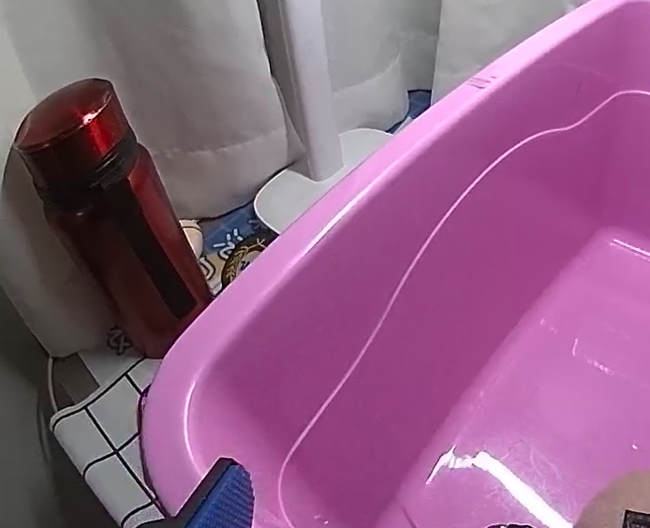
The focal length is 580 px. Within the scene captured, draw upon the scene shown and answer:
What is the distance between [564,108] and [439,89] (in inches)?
8.24

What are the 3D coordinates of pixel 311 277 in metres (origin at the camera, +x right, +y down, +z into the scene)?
(-0.004, 0.004, 0.178)

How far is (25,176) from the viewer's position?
0.996ft

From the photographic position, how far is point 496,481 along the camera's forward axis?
0.290 meters

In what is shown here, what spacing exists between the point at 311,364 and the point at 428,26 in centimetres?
40.5

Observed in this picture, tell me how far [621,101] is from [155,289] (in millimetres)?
313

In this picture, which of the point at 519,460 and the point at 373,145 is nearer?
the point at 519,460

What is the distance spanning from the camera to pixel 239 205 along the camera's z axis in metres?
0.472

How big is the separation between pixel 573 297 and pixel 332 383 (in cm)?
22.5

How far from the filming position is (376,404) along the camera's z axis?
0.240m

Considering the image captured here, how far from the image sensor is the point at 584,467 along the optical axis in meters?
0.284

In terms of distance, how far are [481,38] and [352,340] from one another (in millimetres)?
311

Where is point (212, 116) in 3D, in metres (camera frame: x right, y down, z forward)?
(-0.085, -0.106, 0.404)

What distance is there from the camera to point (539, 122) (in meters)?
0.259

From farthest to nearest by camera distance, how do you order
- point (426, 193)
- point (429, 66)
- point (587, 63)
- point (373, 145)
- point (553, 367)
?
point (429, 66), point (373, 145), point (553, 367), point (587, 63), point (426, 193)

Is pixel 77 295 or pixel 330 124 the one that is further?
pixel 330 124

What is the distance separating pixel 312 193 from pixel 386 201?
0.851ft

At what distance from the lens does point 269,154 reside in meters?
0.444

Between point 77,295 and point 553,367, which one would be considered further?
point 77,295

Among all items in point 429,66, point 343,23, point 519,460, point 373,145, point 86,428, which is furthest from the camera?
point 429,66

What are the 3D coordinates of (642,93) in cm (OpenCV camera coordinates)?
(19.1, -11.2, 30.8)

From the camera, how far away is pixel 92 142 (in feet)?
0.927

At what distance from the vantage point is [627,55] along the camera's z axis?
29.2cm
